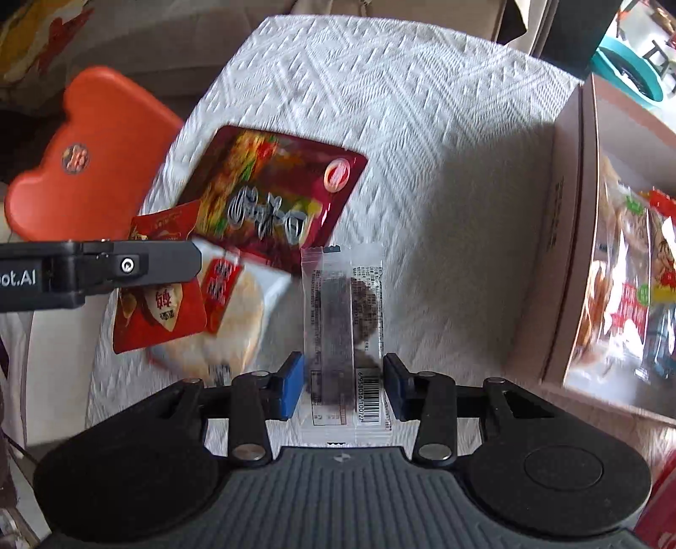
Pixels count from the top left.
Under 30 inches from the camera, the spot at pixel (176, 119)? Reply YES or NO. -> YES.
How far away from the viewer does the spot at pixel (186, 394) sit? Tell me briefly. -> Estimated at 3.0 inches.
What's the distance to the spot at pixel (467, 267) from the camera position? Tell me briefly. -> It's 7.2 inches away.
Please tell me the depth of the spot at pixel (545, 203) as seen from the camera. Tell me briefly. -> 7.1 inches, roughly.
